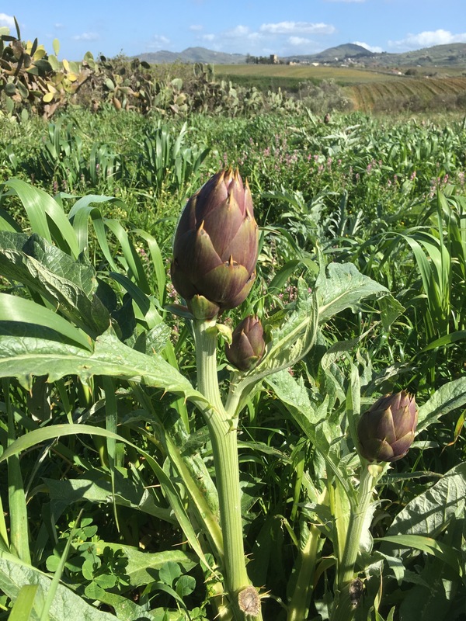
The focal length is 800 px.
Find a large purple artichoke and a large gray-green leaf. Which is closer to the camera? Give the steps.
Large purple artichoke: pixel (216, 247), depth ≈ 66.2 cm
Large gray-green leaf: pixel (107, 494), depth ≈ 85.7 cm
Depths: 66.2 < 85.7
Closer: large purple artichoke
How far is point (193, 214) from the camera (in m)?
0.67
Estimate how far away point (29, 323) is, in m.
0.69
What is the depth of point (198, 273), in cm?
66.8
